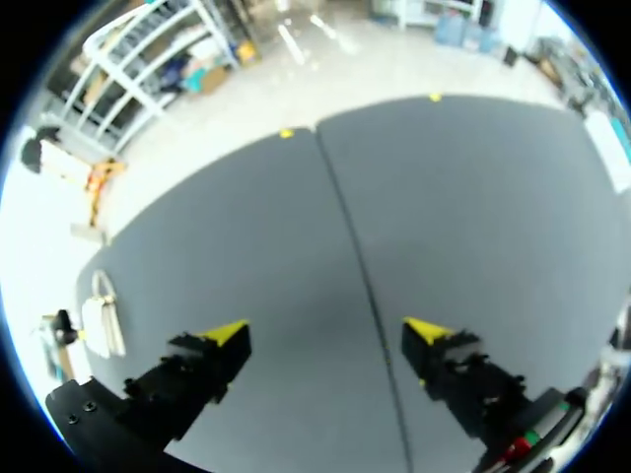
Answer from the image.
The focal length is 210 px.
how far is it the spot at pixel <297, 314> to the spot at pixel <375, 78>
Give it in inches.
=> 74.3 in
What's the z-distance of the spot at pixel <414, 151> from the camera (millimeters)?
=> 252 mm
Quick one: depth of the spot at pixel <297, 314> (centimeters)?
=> 23.6 cm
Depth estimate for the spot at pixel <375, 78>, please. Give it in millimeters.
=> 1315 mm
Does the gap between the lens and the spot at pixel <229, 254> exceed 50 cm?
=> nope
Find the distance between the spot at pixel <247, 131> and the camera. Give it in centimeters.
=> 131.2 cm
